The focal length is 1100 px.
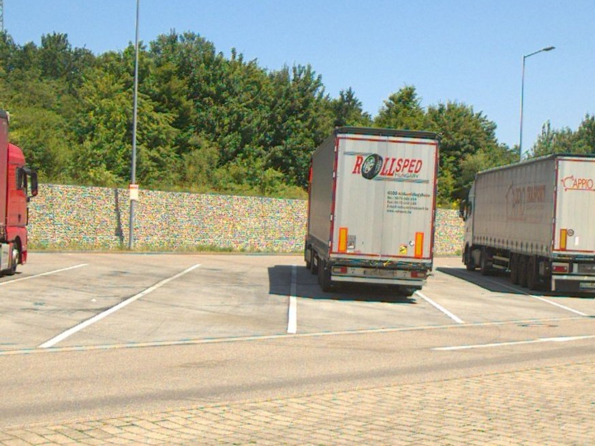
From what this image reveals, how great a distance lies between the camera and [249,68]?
60.1 meters

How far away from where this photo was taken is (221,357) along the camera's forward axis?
1454 cm

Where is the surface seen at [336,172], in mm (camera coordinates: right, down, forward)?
(943, -1161, 26661)

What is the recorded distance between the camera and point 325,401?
373 inches

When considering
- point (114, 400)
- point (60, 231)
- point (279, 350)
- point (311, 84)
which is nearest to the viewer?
point (114, 400)

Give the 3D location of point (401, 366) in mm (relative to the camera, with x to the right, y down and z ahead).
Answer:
(1272, 1678, 13431)

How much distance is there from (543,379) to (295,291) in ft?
56.9

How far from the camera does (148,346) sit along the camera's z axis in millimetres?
16117

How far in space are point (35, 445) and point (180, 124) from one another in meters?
49.2

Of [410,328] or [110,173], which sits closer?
[410,328]

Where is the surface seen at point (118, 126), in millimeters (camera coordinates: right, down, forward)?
(-8296, -4252, 51247)

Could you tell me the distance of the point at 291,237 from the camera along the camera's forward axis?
55.8 meters

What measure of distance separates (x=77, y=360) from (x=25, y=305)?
8007mm

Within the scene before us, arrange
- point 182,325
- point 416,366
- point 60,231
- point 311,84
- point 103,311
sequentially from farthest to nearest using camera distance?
point 311,84
point 60,231
point 103,311
point 182,325
point 416,366

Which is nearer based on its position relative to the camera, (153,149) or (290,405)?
(290,405)

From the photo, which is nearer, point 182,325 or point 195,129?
point 182,325

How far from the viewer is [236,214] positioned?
5343 cm

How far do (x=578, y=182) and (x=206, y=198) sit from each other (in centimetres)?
2376

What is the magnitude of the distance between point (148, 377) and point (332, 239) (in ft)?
48.7

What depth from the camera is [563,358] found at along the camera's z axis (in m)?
14.8

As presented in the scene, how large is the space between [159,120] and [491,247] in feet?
61.6

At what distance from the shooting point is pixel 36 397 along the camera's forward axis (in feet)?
33.6

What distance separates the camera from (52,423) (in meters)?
8.80
